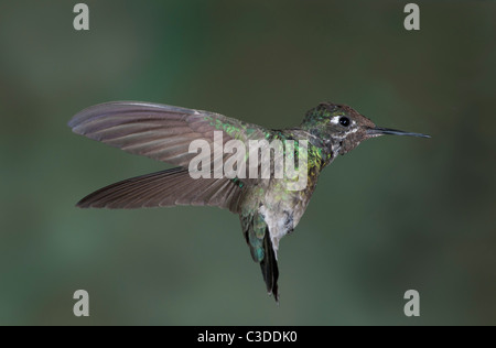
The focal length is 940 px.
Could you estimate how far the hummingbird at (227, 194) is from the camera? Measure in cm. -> 32.5 cm.
